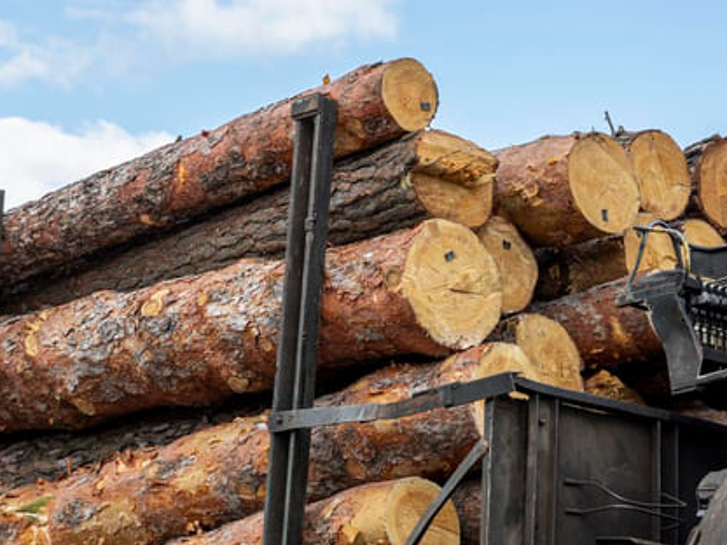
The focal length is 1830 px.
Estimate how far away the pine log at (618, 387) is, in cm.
878.9
